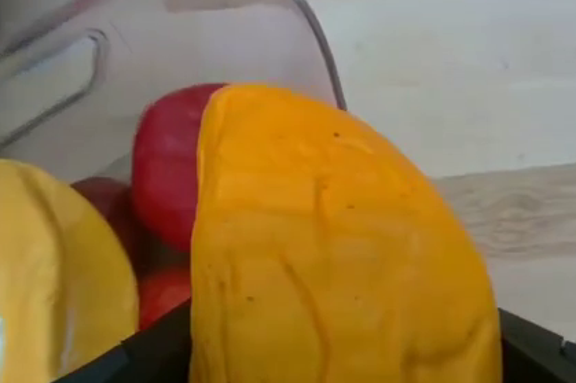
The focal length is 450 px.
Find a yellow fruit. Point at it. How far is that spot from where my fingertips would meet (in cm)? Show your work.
Where the fingertips would meet: pixel (333, 307), depth: about 11.0 cm
Yellow fruit: pixel (348, 375), depth: about 6.9 cm
Ahead = object depth - fingertip depth = 6.9 - 11.0 = -4.1 cm
Right of the fingertips: about -0.1 cm
Down from the fingertips: about 0.3 cm
Total distance = sqrt(ahead^2 + right^2 + down^2) = sqrt((-4.1)^2 + (-0.1)^2 + 0.3^2) = 4.1 cm
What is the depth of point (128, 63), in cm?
20.2
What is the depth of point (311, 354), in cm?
7.0
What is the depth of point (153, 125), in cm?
15.0
